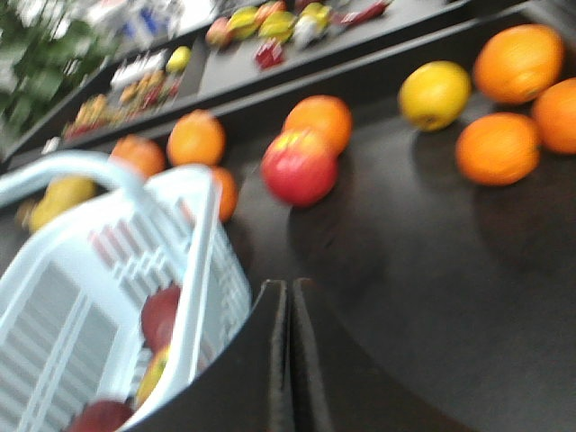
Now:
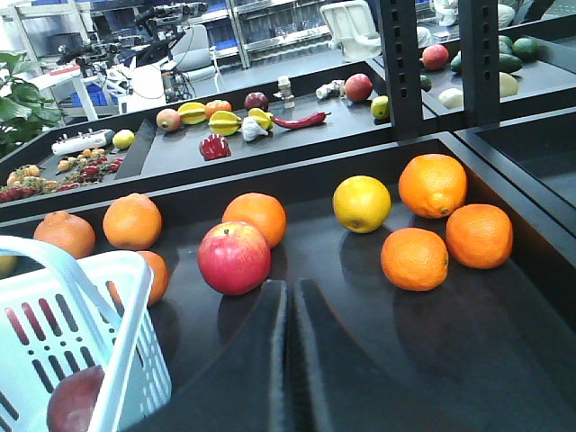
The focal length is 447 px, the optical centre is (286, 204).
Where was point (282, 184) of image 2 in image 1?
[344, 87]
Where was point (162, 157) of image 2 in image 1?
[218, 74]
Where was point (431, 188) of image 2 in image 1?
[517, 67]
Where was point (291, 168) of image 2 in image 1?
[353, 69]
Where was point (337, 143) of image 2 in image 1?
[402, 33]
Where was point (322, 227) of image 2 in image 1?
[391, 127]
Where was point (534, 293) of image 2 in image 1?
out of view
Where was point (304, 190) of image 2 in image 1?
[368, 90]
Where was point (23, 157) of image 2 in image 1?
[88, 94]
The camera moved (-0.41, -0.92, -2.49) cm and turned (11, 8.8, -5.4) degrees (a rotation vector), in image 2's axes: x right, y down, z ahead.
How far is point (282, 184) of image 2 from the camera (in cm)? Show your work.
Match in image 1: (344, 87)
Lens distortion: small
Corrected for the turn = (344, 87) rotated by (-11, -8.8, 5.4) degrees = (281, 179)
Parallax in y = 179 - 184 = -5 px, too small to triangulate
Estimated depth: about 80.5 cm
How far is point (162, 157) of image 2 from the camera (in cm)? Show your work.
Match in image 1: (218, 74)
Lens distortion: small
Corrected for the turn = (218, 74) rotated by (-11, -8.8, 5.4) degrees = (158, 152)
Parallax in y = 152 - 157 = -5 px, too small to triangulate
Estimated depth: about 125.6 cm
